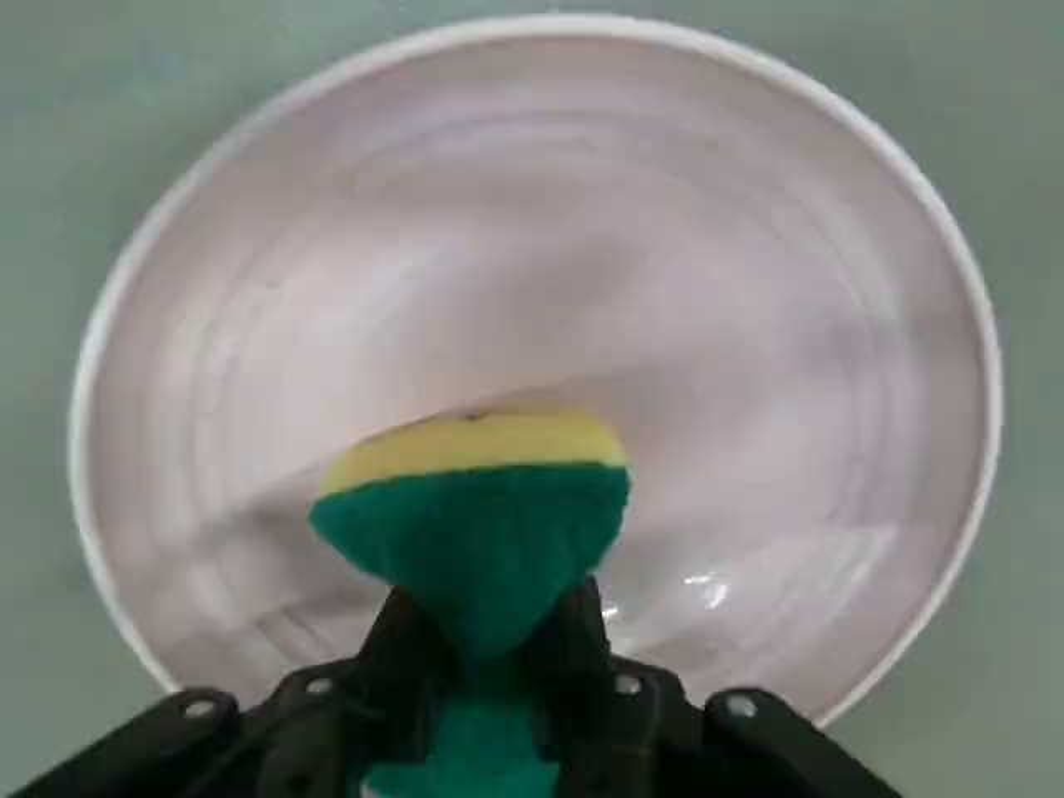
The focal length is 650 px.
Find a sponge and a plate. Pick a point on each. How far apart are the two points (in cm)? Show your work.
Sponge: at (472, 522), depth ≈ 13.0 cm
Plate: at (748, 331), depth ≈ 14.7 cm
Gap in the image plane ≈ 7.4 cm
Depth gap = 14.7 − 13.0 = 1.7 cm
Total distance = √(gap in the image plane² + depth gap²) = √(7.4² + 1.7²) = 7.6 cm
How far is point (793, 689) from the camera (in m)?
0.17
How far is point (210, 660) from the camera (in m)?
0.16
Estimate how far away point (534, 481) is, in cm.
13.1
